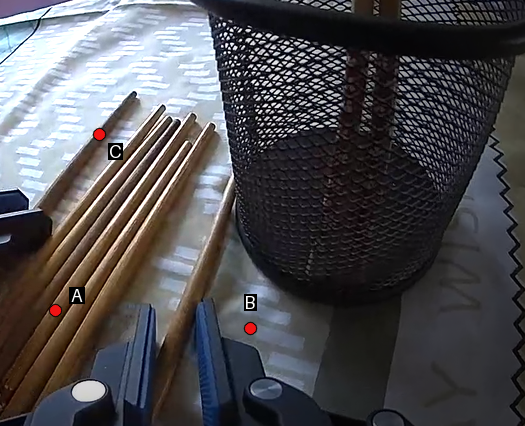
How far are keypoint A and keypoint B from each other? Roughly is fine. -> 7 cm
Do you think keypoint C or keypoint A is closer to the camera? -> keypoint A
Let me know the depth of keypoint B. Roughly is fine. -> 12 cm
